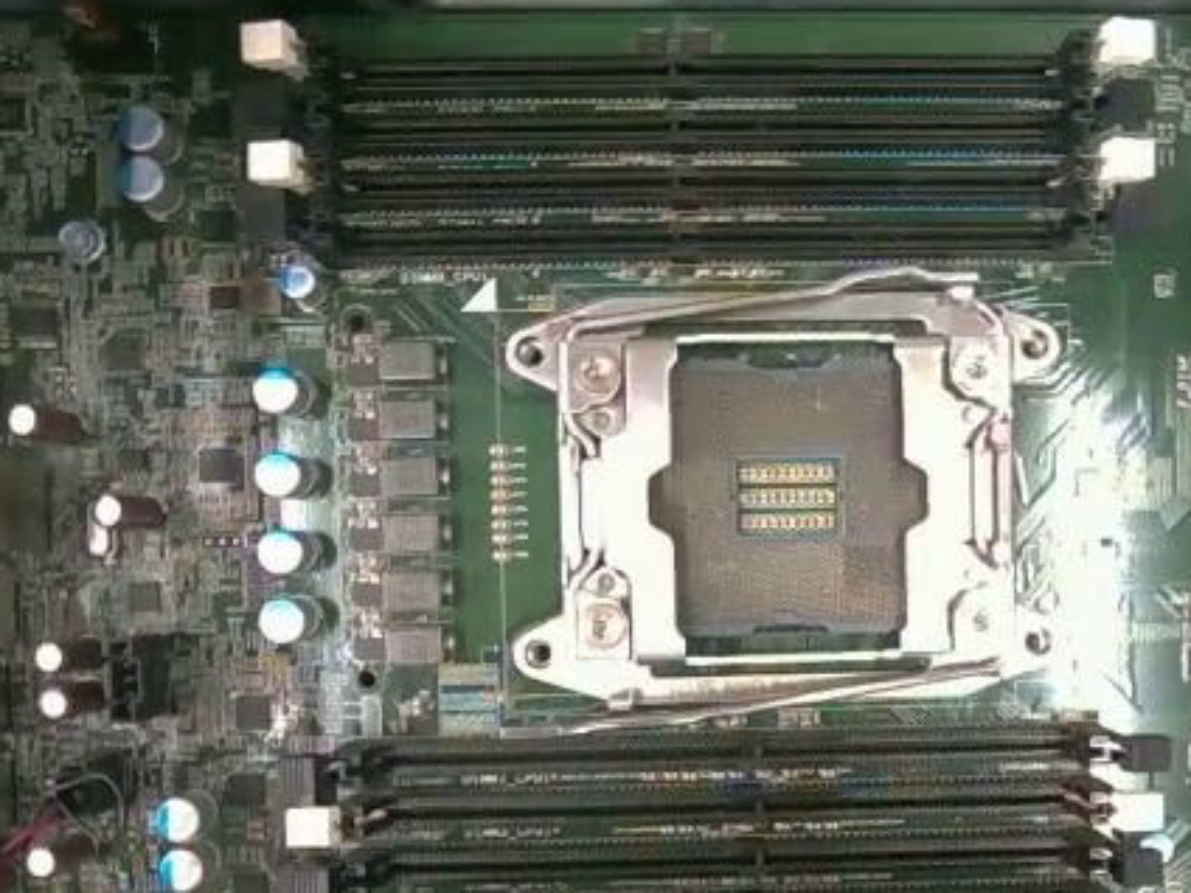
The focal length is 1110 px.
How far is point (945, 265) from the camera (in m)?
0.207
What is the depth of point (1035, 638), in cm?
21.2
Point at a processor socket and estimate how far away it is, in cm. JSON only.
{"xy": [787, 464], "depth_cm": 20.7}
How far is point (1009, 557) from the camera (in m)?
0.207
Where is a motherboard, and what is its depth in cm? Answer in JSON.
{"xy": [624, 478], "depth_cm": 20.0}
